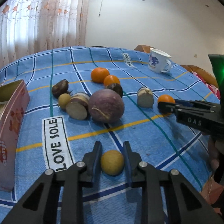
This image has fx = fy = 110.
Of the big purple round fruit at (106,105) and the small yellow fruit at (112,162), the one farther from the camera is the big purple round fruit.
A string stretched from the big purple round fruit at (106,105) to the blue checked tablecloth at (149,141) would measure 0.08 m.
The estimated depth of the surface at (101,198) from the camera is 0.08 m.
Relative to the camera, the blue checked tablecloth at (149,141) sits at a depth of 0.14 m.
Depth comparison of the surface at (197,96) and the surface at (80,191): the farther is the surface at (197,96).
